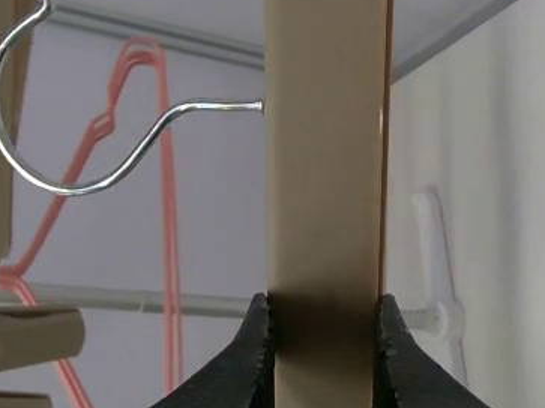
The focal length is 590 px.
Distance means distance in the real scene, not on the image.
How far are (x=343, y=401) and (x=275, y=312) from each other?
0.027 metres

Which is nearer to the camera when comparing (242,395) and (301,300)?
(242,395)

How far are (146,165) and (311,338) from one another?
79.1cm

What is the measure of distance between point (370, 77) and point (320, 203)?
0.095 feet

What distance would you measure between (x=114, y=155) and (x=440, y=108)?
18.64 inches

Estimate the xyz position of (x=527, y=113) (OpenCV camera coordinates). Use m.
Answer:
(0.297, -0.106, 0.657)

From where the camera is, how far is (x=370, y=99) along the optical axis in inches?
4.82

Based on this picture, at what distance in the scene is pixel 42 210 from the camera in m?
0.840

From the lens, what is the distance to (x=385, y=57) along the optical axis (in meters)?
0.120

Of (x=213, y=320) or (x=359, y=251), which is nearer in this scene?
(x=359, y=251)

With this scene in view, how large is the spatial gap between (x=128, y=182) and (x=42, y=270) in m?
0.167

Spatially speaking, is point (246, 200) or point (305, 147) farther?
point (246, 200)

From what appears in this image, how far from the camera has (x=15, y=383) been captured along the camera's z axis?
79.0 centimetres

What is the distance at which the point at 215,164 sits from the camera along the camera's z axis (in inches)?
36.51

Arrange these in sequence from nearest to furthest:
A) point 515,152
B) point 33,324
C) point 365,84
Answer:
1. point 365,84
2. point 33,324
3. point 515,152

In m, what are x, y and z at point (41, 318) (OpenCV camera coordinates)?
(-0.094, 0.047, 0.253)

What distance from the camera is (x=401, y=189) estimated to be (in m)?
0.905

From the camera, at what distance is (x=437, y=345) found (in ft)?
2.407

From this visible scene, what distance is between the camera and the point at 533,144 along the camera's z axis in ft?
2.105

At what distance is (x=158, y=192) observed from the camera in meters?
0.897

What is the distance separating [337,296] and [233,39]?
33.32 inches

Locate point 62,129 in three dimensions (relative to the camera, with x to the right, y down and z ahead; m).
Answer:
(-0.289, -0.103, 0.863)

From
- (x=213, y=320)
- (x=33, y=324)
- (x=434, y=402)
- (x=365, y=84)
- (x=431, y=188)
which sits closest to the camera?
(x=434, y=402)
